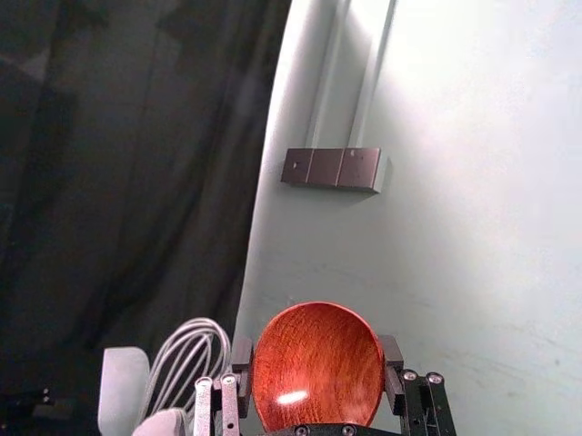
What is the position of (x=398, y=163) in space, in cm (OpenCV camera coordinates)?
(22.3, -11.3, 73.9)

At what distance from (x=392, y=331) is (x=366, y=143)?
40.3 cm

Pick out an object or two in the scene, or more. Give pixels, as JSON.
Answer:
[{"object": "bowl", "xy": [317, 367]}]

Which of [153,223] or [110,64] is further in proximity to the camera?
[153,223]

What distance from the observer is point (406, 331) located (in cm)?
67.0

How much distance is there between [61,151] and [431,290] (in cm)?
74.5

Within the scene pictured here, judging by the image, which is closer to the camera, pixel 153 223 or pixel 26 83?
pixel 26 83

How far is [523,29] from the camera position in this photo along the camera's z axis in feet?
2.059

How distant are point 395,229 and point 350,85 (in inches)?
14.56

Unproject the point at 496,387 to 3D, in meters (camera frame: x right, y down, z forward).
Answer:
(0.327, 0.268, 0.562)

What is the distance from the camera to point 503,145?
0.616 meters

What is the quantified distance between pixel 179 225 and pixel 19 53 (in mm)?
444

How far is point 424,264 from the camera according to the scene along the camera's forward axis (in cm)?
66.9

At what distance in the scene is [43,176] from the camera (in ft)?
2.192

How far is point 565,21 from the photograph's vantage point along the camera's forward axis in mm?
589

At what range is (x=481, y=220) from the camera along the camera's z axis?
619 millimetres

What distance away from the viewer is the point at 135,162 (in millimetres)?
776

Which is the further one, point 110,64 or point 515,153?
point 110,64
